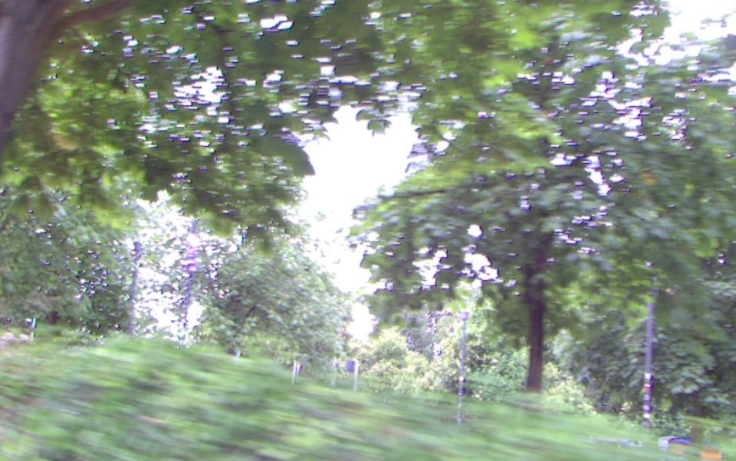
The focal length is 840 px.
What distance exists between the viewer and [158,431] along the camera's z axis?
105 inches

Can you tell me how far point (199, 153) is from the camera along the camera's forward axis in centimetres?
849

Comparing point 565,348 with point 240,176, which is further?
point 565,348

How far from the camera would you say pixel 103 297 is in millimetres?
26222

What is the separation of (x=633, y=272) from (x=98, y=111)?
6373 mm

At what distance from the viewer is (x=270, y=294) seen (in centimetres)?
2180

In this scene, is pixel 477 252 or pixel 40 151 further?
pixel 477 252

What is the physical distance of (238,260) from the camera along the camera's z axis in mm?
21430

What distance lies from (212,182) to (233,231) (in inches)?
20.6

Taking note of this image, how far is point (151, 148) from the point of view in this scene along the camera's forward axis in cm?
867

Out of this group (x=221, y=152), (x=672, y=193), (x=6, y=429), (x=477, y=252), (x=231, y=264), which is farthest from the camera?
(x=231, y=264)

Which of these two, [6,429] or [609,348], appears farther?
[609,348]

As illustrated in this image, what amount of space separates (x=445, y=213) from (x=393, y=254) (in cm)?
80

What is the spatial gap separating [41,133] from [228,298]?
1789cm

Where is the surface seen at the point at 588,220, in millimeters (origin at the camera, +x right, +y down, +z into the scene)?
(2562, -96, 9913)

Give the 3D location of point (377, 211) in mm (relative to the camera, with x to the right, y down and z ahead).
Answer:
(121, -214, 11107)

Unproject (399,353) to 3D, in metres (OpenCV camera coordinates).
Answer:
(2.18, 8.21, 57.45)

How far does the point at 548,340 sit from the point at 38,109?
771 cm

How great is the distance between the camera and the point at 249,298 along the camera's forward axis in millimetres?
25325

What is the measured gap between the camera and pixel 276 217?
775 centimetres

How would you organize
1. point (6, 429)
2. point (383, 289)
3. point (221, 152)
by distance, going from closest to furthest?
point (6, 429), point (221, 152), point (383, 289)

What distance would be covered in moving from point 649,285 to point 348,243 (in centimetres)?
362

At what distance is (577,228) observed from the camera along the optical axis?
956 cm
